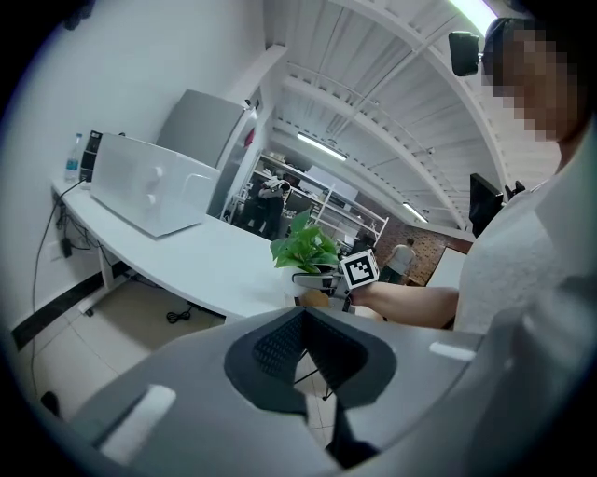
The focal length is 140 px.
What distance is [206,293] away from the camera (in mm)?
266

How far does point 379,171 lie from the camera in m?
3.40

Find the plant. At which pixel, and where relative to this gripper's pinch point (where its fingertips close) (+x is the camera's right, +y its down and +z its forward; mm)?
(304, 246), offset (-3, -35, 200)

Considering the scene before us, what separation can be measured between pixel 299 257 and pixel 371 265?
15.5 centimetres

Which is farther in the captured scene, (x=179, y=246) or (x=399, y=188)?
(x=399, y=188)

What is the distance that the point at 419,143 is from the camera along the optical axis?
1.67m

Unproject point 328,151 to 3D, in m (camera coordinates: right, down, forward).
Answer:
(0.570, -1.886, 2.762)

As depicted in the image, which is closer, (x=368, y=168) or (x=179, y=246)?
(x=179, y=246)

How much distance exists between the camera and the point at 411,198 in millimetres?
3682

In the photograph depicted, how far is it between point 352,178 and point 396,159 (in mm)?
1538

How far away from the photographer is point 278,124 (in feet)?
9.77

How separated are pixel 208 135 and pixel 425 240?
5.53 m

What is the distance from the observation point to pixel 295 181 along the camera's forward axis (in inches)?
148.85

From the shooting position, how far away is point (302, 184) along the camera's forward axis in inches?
151.12

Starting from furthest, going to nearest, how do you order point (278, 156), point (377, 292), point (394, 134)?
point (278, 156) → point (394, 134) → point (377, 292)

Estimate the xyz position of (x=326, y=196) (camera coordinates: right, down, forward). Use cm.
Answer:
(64.4, -110.6, 360.5)

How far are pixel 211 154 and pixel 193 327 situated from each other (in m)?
1.17

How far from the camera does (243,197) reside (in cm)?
279.2
